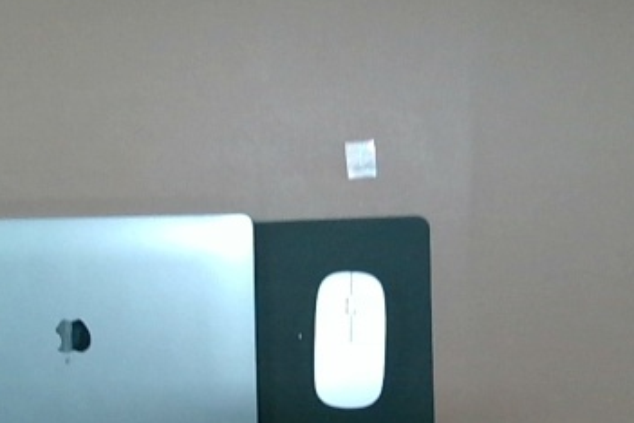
Planning a pinch grasp on the white mouse: how wide is it? Measure in millimetres. Just the number.
Answer:
57
Looking at this picture, how long is the white mouse? Measure in millimetres. Just the number.
Answer:
114
What's the distance to the white mouse from the camera position? Measure in millimetres. Just the number.
Answer:
586
Please report the distance between the lens and the silver laptop. Measure in millimetres. Just the number.
Answer:
587
